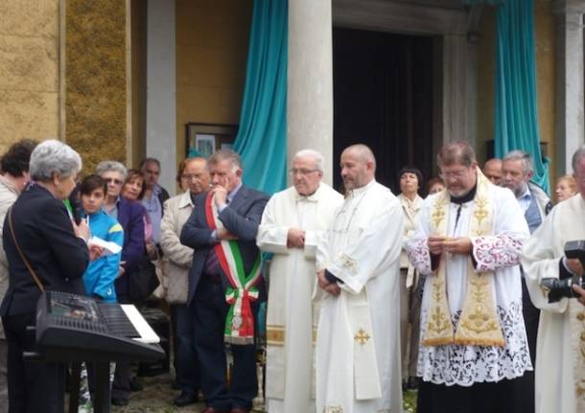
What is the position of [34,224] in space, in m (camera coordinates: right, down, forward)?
(-1.36, 0.10, 5.07)

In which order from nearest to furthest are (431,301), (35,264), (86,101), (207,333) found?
(35,264)
(431,301)
(207,333)
(86,101)

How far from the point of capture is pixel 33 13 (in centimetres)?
845

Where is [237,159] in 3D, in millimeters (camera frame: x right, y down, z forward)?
(-420, -358, 7316)

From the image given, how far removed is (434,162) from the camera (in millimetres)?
13234

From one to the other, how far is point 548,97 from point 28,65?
7731 millimetres

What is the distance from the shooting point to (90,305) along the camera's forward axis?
4609 millimetres

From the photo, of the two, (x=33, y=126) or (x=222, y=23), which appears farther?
(x=222, y=23)

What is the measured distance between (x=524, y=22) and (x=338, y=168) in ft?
10.7

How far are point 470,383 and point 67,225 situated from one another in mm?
2547

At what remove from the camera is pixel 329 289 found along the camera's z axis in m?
6.35

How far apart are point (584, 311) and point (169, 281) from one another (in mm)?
3716

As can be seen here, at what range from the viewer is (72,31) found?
28.6ft

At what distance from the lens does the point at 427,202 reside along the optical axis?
20.5 feet

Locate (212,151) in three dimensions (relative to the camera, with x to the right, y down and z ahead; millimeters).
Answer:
(-946, -646, 11352)

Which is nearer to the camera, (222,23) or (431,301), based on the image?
(431,301)

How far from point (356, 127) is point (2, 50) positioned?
803 cm

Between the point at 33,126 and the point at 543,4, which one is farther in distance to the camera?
the point at 543,4

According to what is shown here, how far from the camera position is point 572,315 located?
5.26 m

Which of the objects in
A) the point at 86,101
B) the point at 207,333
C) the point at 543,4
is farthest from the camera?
the point at 543,4

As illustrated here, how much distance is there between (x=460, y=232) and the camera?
599 centimetres

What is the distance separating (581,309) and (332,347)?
177cm

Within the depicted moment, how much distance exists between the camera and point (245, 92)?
11.0 metres
